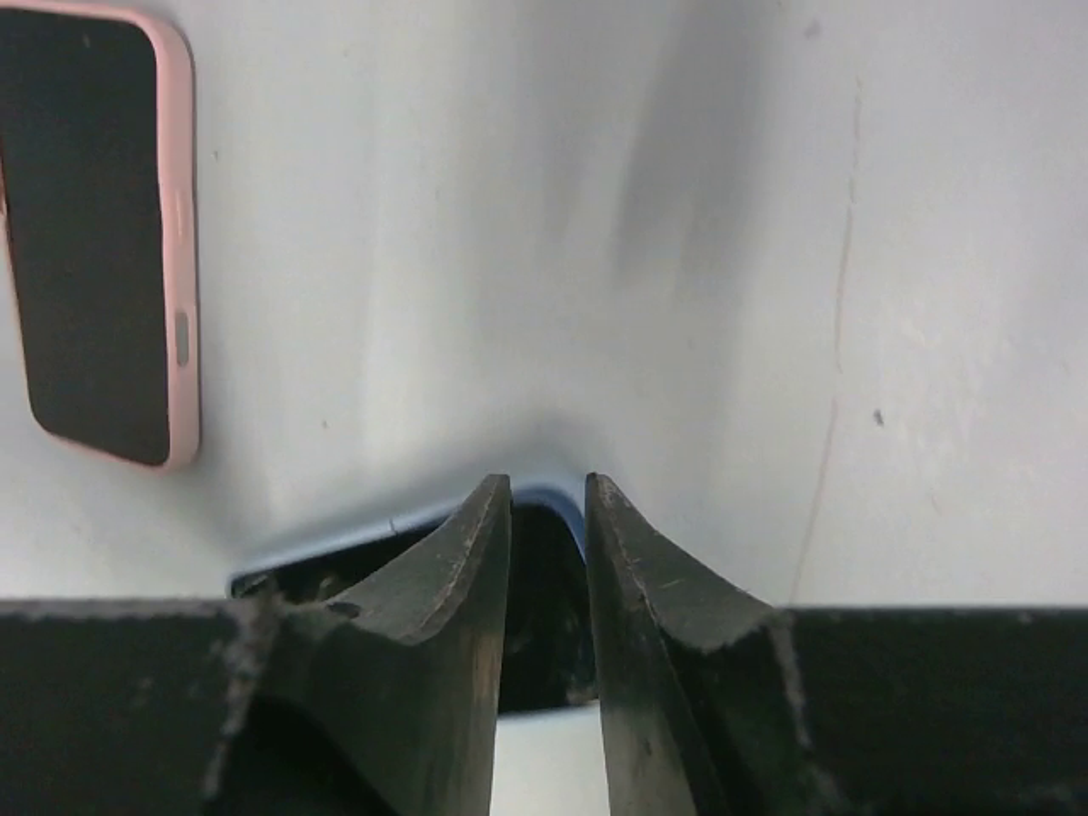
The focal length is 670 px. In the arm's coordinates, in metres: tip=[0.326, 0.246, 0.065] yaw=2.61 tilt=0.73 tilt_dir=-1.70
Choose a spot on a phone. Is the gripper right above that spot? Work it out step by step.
Phone: at (96, 77)
Going straight down, the gripper lands at: (602, 436)
Gap right in the image ≈ -0.158 m
Gap up in the image ≈ 0.108 m
Image right, in the arm's axes = (cos(yaw), sin(yaw)) = (cos(2.61), sin(2.61)) = (-0.862, 0.507)
Image up, in the arm's axes = (-sin(yaw), cos(yaw)) = (-0.507, -0.862)
Move = gap right × image right + gap up × image up = -0.158 × (-0.862, 0.507) + 0.108 × (-0.507, -0.862) = (0.081, -0.173) m
Target = tip + move = (0.326, 0.246) + (0.081, -0.173) = (0.407, 0.073) m
Length of the move = √(0.081² + (-0.173)²) = 0.191 m
Lined up (within 0.02 m)? 0.191 ≥ 0.02, so no
